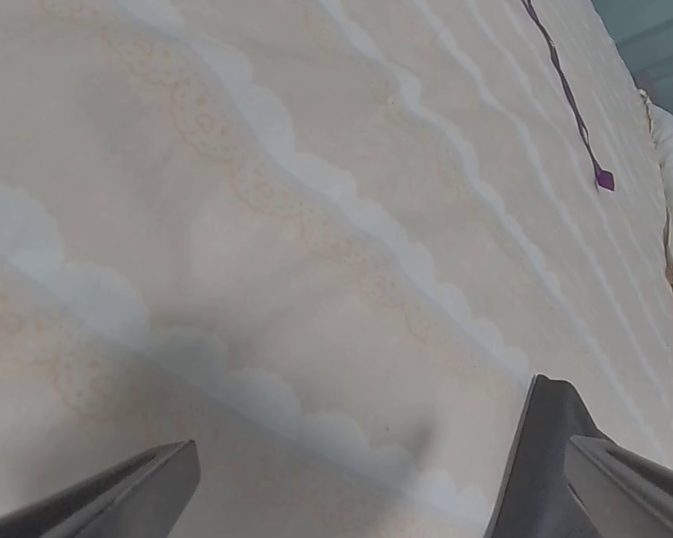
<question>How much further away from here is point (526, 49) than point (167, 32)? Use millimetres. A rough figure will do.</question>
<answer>Approx. 204 mm.</answer>
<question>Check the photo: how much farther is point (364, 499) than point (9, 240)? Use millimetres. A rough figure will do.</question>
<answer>Approx. 47 mm.</answer>
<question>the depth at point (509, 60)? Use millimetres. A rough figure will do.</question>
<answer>Approx. 279 mm.</answer>
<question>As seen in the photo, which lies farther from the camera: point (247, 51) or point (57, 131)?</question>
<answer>Point (247, 51).</answer>
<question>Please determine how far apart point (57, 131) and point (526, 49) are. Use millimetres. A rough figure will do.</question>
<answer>Approx. 377 mm.</answer>
